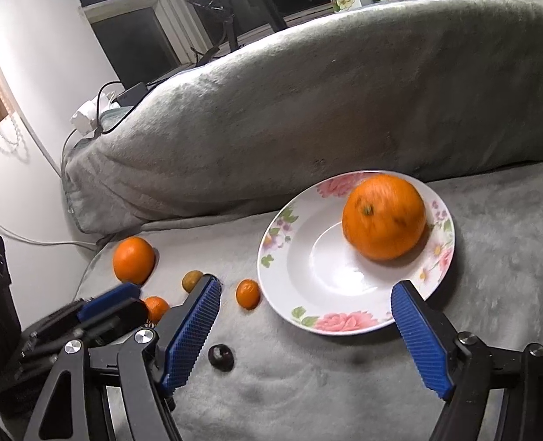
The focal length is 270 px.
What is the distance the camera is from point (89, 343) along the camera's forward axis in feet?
0.385

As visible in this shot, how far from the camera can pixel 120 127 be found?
32.1cm

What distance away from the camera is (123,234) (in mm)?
514

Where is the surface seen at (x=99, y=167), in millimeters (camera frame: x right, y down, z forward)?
(-295, -86, 385)

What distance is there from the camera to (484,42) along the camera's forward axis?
0.458ft

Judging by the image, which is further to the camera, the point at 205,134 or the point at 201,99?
the point at 205,134

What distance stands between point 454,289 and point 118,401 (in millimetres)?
379

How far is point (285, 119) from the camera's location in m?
0.251

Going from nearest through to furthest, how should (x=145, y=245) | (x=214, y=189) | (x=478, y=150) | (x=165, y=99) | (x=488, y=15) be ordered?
(x=488, y=15) < (x=478, y=150) < (x=165, y=99) < (x=214, y=189) < (x=145, y=245)

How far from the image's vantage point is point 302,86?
8.89 inches

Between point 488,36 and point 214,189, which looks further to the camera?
point 214,189

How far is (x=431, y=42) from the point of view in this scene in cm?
16.2

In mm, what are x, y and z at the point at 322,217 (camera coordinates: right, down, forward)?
(54, -4, 284)

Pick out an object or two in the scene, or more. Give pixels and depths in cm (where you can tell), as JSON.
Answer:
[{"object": "brownish fruit", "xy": [192, 280]}, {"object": "mandarin", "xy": [156, 307], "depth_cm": 28.3}, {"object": "kumquat", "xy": [248, 293], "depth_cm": 25.6}]

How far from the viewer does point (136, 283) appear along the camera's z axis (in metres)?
0.364

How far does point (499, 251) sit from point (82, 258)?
0.719 metres

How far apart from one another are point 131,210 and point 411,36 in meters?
0.490

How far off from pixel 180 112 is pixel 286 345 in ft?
0.845
